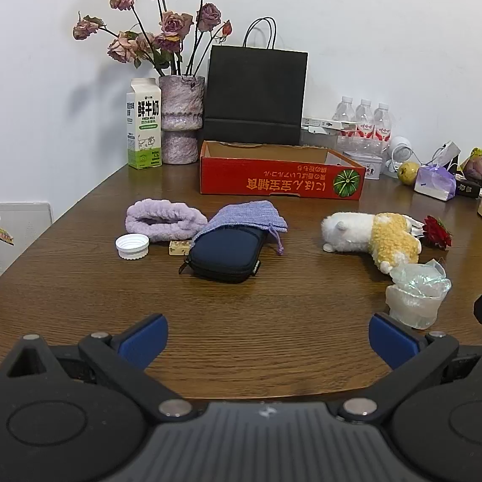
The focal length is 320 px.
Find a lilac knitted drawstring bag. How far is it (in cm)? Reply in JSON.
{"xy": [242, 218], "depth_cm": 38.3}
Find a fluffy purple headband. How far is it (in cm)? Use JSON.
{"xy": [162, 220], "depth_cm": 37.7}
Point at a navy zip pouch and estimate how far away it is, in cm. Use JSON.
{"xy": [224, 254], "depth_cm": 32.5}
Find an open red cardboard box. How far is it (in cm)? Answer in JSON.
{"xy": [282, 178], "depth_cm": 58.7}
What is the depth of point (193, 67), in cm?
78.9
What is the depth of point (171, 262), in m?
0.347
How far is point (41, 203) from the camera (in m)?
0.882
